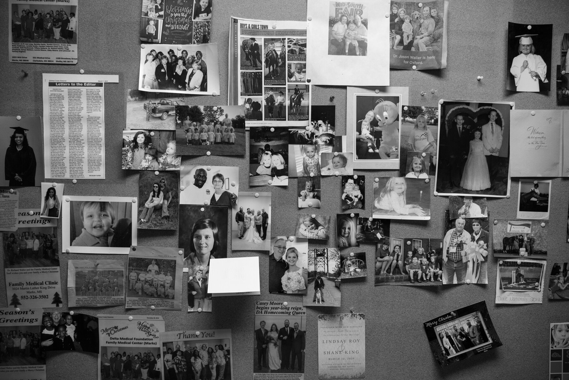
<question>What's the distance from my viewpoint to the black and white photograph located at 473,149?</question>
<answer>129.8 cm</answer>
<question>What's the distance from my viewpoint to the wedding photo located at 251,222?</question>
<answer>128.6 cm</answer>
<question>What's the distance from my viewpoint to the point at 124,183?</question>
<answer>128.5 cm</answer>
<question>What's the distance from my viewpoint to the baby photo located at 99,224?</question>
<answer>128.6 cm</answer>
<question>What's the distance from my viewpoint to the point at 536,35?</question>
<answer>128.9 cm</answer>
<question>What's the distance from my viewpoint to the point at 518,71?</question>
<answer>129.0 cm</answer>
